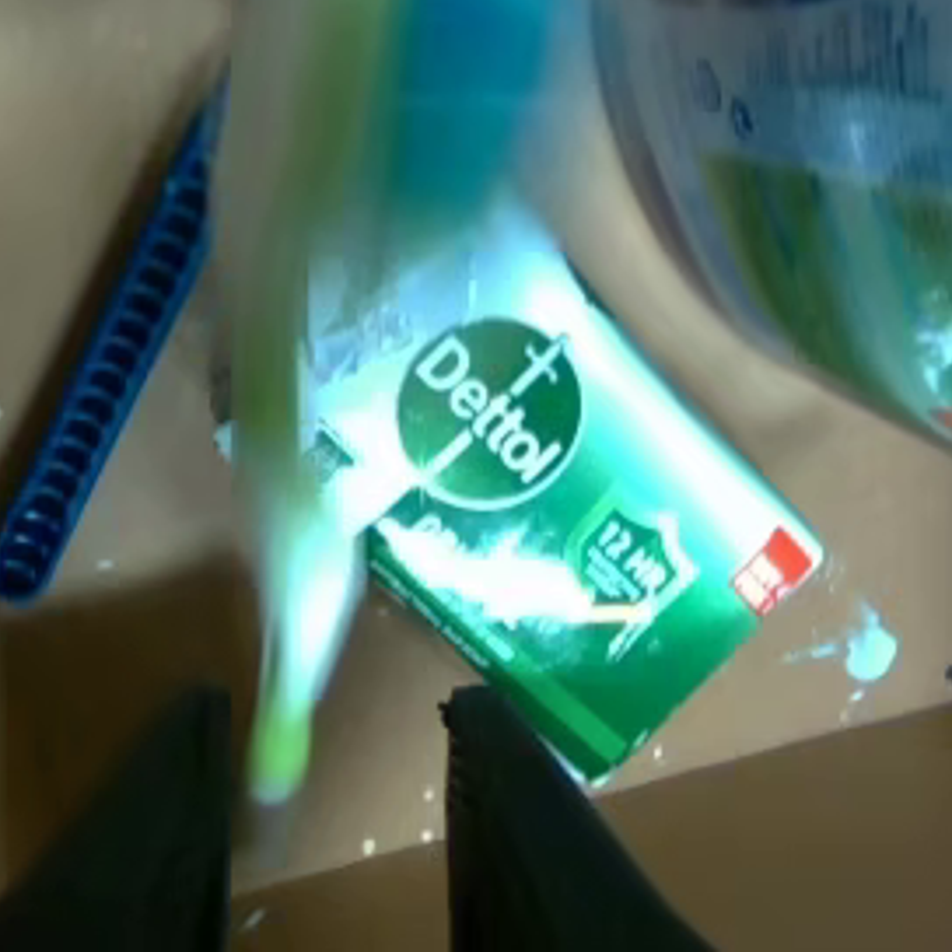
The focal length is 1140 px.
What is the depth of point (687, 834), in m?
0.207
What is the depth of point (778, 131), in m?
0.129
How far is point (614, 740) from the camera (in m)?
0.181
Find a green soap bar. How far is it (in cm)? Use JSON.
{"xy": [589, 537], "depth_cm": 17.0}
